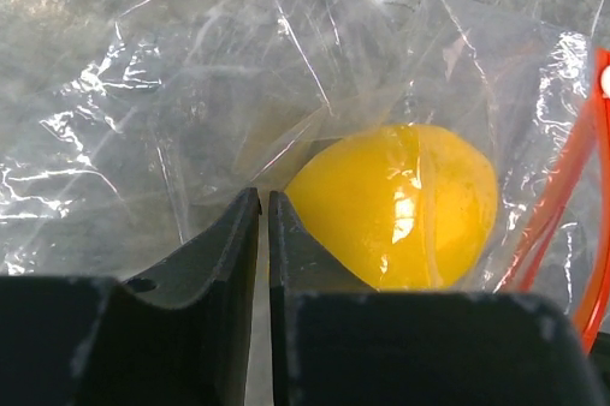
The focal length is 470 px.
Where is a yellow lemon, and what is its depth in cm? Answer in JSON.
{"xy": [397, 198], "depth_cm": 14.4}
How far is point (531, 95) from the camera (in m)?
0.235
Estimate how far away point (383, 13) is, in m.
0.197
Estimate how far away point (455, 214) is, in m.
0.150
